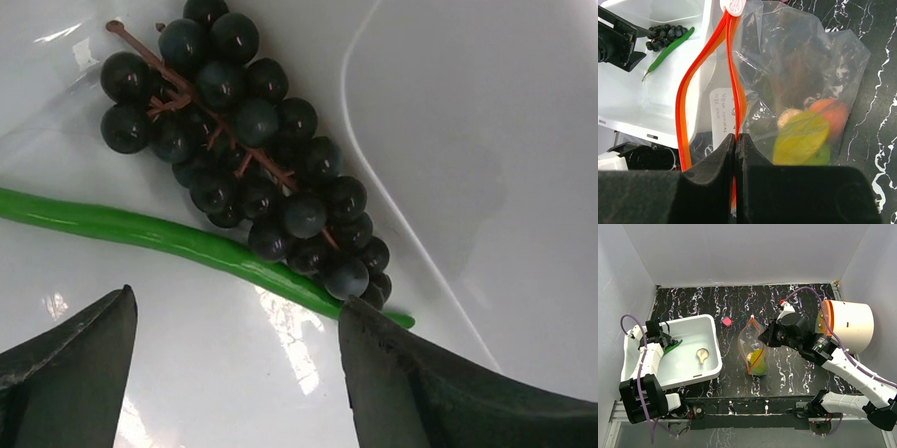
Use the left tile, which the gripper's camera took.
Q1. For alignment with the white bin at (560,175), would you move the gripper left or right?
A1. Pretty sure it's right.

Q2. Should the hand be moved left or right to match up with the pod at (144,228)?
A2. Left, that's it.

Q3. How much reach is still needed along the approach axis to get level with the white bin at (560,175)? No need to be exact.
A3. Estimated 1cm.

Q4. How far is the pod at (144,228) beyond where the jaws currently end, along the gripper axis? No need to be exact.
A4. Approx. 5cm.

